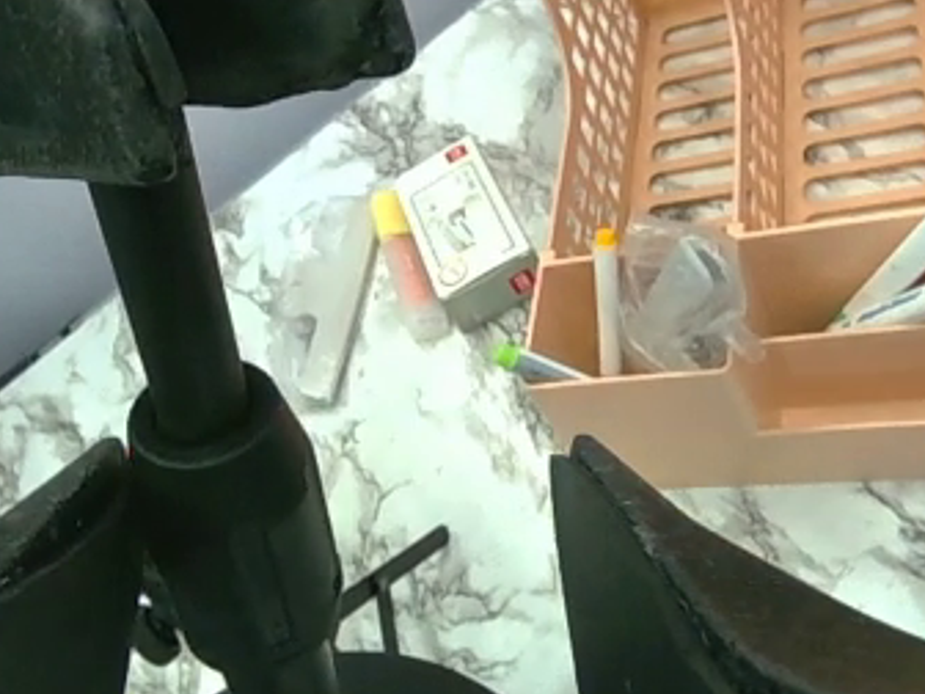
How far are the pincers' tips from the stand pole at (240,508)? about 0.9 inches
